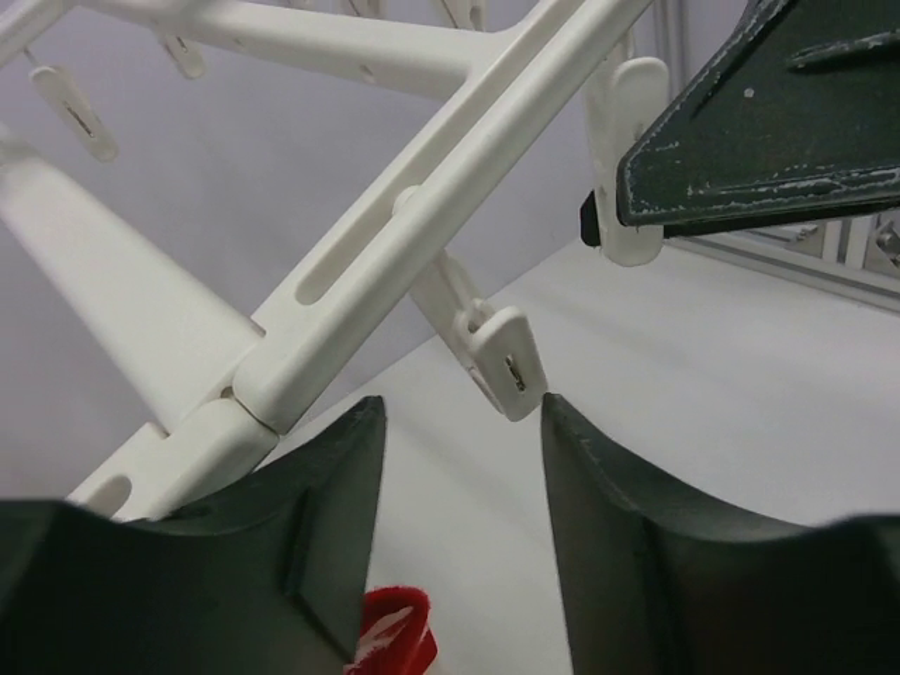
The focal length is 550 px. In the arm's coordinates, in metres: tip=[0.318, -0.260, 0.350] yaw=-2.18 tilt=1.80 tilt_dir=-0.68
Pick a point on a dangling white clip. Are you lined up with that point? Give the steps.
Dangling white clip: pixel (54, 83)
Where the gripper would land if it went straight down: (460, 409)
Gap right in the image ≈ -0.185 m
Gap up in the image ≈ 0.188 m
Image right, in the arm's axes = (cos(yaw), sin(yaw)) = (cos(-2.18), sin(-2.18)) = (-0.572, -0.820)
Image up, in the arm's axes = (-sin(yaw), cos(yaw)) = (0.820, -0.572)
Move = gap right * image right + gap up * image up = -0.185 * (-0.572, -0.820) + 0.188 * (0.820, -0.572) = (0.260, 0.044) m
Goal = tip + move = (0.318, -0.260) + (0.260, 0.044) = (0.578, -0.216) m
Distance to move = sqrt(0.260^2 + 0.044^2) = 0.264 m
Lined up (within 0.02 m)? 0.264 >= 0.02, so no
